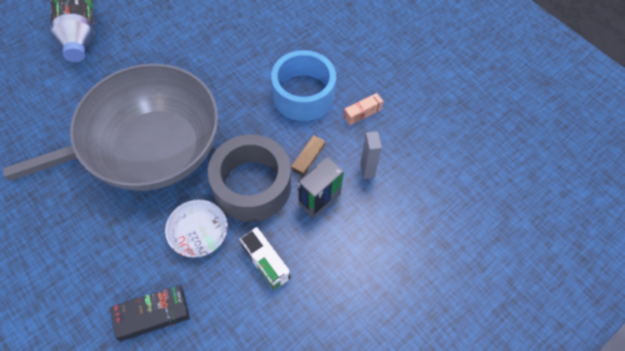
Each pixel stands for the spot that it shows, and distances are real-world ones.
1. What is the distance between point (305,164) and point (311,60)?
6.5 inches
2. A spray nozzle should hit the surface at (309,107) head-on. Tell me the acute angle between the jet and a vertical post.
90 degrees
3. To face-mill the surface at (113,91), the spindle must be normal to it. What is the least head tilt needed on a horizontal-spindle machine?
23 degrees
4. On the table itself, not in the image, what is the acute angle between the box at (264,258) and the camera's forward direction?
38 degrees
